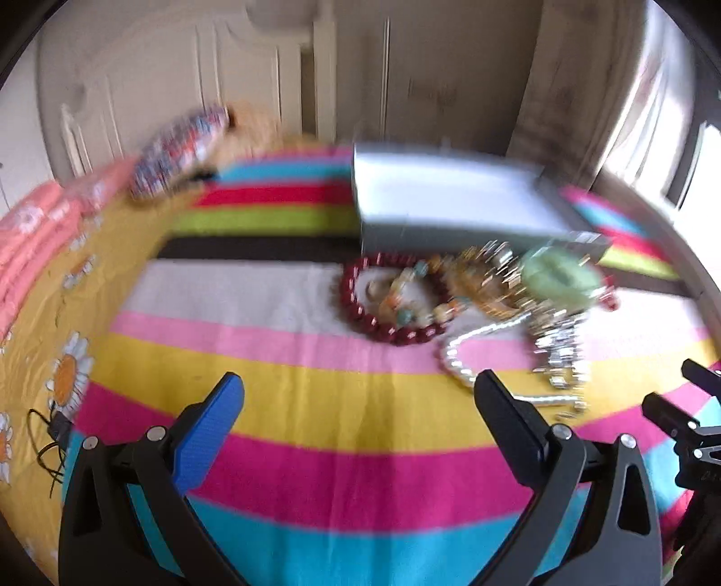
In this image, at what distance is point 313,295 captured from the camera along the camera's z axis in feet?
0.620

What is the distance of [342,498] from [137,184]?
880 millimetres

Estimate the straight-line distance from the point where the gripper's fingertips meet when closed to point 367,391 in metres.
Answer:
0.022

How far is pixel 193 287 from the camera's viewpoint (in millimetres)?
193

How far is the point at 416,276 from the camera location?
0.650 feet

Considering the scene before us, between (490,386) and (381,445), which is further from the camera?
(381,445)

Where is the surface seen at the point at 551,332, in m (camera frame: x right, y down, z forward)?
(0.136, 0.026, 0.162)

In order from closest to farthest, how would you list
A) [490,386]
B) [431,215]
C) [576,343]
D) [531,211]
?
1. [490,386]
2. [576,343]
3. [431,215]
4. [531,211]

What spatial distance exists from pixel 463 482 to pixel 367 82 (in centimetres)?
108.7

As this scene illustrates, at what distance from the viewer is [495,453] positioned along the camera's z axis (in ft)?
0.385

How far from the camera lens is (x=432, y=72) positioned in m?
0.733

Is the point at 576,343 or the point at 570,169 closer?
the point at 576,343

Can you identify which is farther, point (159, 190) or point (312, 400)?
point (159, 190)

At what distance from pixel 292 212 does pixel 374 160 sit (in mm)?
135

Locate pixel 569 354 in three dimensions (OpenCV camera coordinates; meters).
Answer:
(0.148, 0.041, 0.153)

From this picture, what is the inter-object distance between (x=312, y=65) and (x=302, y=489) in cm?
107.5

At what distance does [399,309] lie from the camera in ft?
0.560

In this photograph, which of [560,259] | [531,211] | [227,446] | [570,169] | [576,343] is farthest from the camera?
[570,169]

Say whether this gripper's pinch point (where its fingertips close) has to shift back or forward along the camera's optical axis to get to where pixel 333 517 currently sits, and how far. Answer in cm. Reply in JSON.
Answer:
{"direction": "back", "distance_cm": 3.2}

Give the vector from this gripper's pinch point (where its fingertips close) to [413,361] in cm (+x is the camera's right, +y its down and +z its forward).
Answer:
(3.1, 0.3, 2.6)

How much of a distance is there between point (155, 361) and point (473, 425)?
0.660ft

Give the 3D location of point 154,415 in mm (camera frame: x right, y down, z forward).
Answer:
(-124, 72, 122)

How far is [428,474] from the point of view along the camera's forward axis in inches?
4.45

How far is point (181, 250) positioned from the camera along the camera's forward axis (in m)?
0.224

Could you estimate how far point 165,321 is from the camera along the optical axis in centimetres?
17.0

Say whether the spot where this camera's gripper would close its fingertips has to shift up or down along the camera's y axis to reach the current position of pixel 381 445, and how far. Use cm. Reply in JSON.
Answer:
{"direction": "down", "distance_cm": 3.9}

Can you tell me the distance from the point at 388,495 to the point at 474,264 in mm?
153
